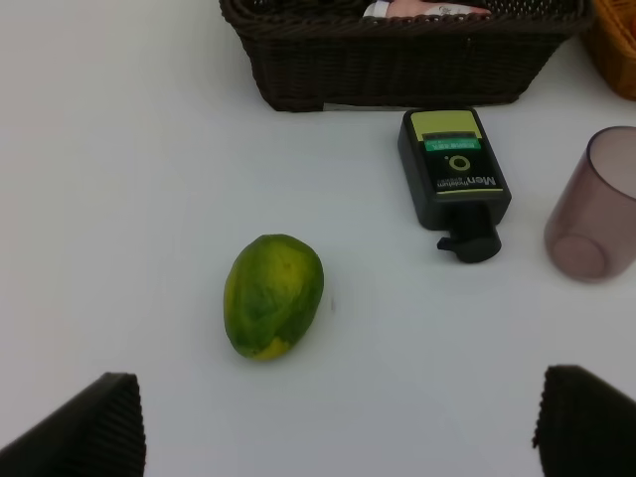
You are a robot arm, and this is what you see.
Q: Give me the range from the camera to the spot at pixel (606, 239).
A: 0.399 meters.
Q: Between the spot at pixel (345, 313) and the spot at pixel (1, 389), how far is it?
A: 0.219 meters.
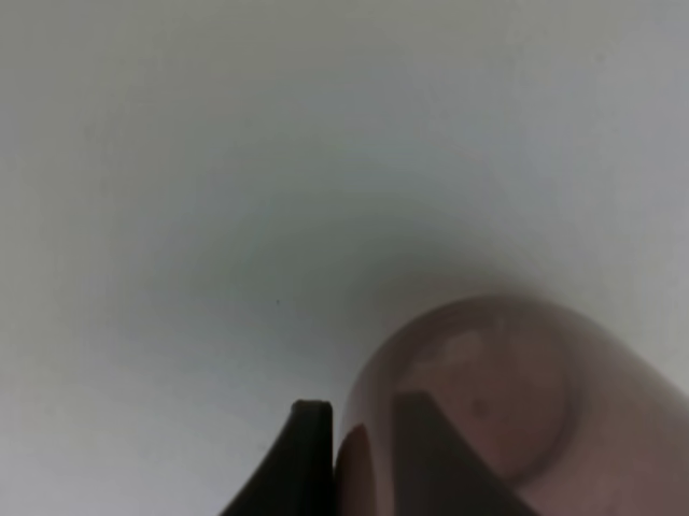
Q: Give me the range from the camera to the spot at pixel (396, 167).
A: 0.141 meters.
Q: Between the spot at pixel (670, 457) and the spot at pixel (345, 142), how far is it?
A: 0.110 meters.
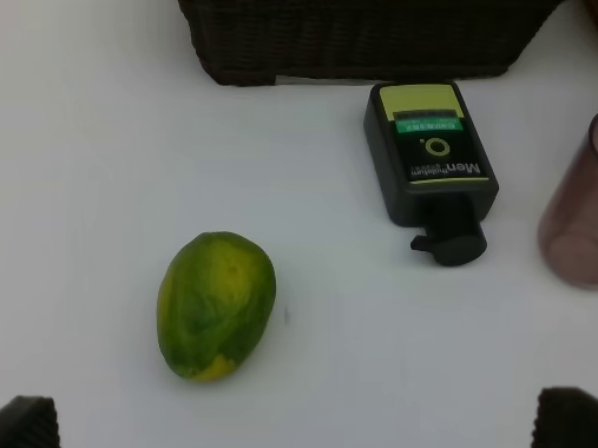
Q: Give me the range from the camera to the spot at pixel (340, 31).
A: 0.496 meters.
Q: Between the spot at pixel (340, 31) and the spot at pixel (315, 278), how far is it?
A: 0.177 meters.
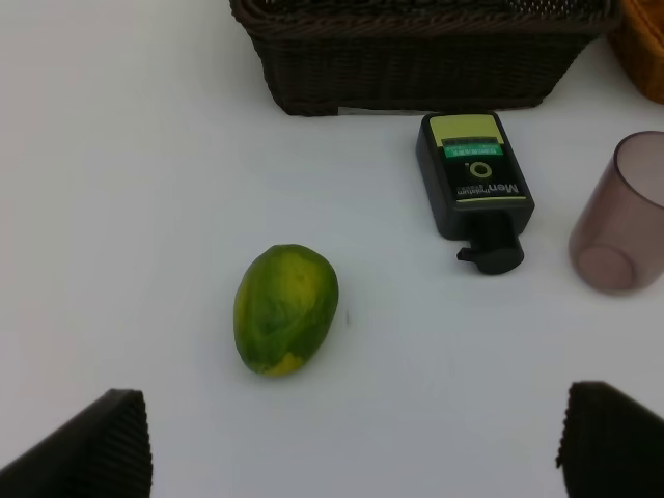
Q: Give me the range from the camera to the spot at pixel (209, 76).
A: 0.553 meters.
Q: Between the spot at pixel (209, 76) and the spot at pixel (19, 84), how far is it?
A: 0.155 meters.
